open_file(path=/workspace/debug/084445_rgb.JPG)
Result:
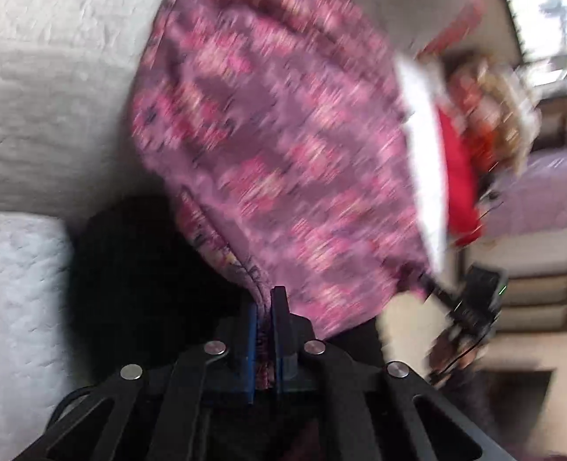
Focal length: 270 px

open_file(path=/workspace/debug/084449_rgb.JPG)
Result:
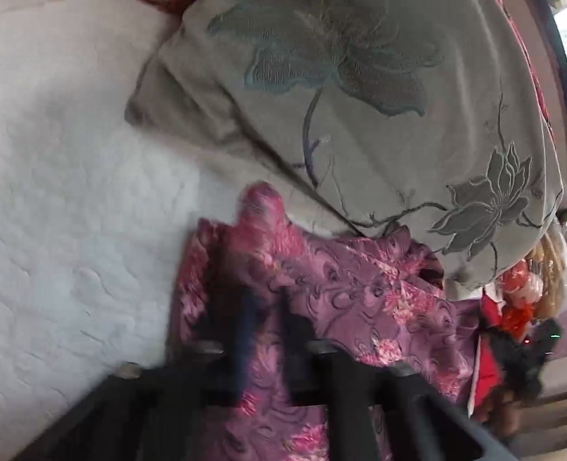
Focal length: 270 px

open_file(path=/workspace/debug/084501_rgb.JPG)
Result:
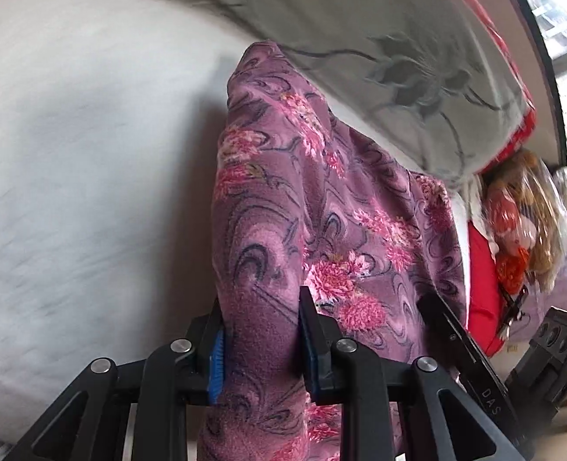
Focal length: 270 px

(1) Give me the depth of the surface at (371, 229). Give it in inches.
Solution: 6.5 in
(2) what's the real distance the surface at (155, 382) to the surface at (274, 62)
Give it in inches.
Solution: 7.7 in
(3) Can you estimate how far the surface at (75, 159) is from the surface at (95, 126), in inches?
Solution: 1.1 in
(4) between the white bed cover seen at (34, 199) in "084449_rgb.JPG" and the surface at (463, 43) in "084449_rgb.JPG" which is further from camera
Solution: the surface at (463, 43) in "084449_rgb.JPG"
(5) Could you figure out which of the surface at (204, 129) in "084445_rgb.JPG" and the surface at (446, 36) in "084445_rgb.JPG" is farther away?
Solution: the surface at (446, 36) in "084445_rgb.JPG"
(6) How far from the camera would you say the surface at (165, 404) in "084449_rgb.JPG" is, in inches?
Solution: 2.2 in
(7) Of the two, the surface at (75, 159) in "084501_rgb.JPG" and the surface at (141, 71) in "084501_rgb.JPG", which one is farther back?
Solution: the surface at (141, 71) in "084501_rgb.JPG"
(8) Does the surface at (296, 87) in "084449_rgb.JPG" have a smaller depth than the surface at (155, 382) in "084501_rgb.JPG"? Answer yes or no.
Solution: no
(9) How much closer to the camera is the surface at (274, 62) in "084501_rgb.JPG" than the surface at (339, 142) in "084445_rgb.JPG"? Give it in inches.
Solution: 5.6 in
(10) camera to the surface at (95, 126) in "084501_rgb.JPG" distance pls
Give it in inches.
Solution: 5.3 in
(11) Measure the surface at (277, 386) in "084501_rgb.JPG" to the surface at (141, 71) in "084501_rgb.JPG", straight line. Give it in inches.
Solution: 8.8 in
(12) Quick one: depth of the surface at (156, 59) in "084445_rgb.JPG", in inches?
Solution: 6.4 in
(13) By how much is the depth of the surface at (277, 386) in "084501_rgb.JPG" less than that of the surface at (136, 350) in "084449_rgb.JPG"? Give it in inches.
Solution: 1.0 in
